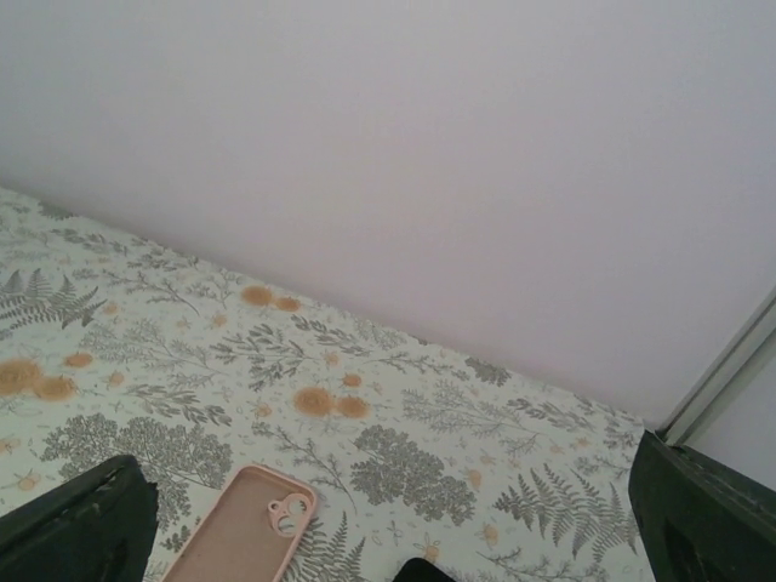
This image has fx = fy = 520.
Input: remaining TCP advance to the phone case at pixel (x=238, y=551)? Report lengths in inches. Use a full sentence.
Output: Projected onto the approach axis, the distance from the fingertips to the phone case at pixel (x=238, y=551) comes to 7.9 inches.
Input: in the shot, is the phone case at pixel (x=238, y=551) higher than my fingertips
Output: No.
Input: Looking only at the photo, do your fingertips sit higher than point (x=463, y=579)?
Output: Yes.
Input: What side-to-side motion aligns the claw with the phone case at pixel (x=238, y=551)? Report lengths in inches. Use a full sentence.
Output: The left-right offset of the phone case at pixel (x=238, y=551) with respect to the end effector is 5.0 inches to the left.
